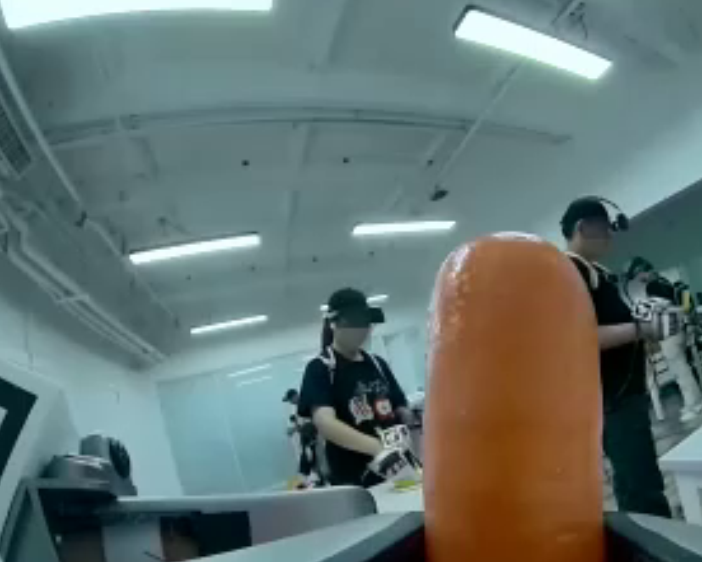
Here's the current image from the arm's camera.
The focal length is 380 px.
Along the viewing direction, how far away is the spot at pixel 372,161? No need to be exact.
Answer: 4.13 m
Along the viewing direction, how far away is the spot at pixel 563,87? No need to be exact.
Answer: 2.94 m
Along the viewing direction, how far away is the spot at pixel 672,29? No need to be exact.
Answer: 2.07 m
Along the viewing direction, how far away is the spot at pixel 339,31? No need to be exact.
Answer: 2.42 m
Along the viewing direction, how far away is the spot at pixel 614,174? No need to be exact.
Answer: 3.20 m
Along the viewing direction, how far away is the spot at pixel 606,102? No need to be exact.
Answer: 3.15 m
